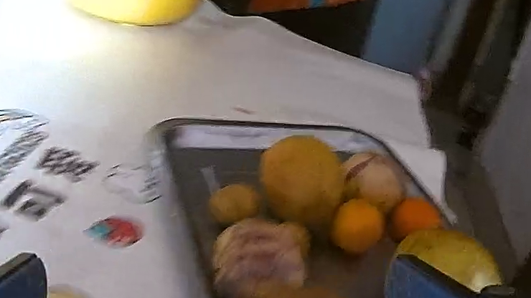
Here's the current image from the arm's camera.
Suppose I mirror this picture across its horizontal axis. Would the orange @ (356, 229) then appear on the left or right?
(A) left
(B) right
(B)
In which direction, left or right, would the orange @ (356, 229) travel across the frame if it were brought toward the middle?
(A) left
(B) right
(A)
